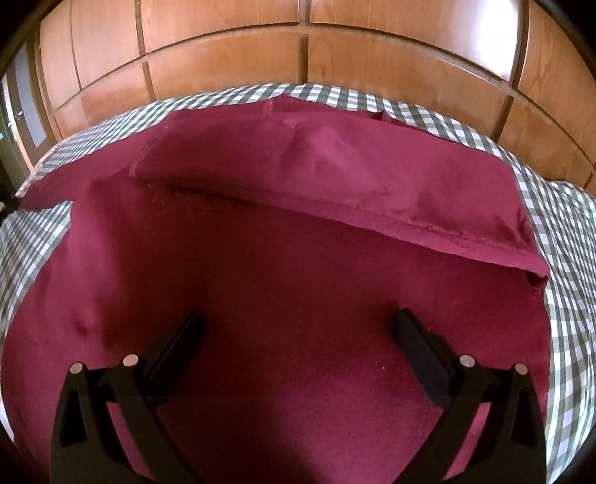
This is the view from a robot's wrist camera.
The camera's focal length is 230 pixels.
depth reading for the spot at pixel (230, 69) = 34.0 centimeters
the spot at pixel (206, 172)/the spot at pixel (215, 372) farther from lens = the spot at pixel (206, 172)
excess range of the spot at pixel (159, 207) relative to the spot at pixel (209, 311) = 4.0 centimeters
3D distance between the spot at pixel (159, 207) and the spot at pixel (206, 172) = 4.5 centimeters
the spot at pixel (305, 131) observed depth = 16.5 centimeters
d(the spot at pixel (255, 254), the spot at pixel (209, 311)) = 4.2 centimeters
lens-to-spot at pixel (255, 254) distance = 13.0 centimeters
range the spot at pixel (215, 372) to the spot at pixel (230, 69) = 49.7 centimeters
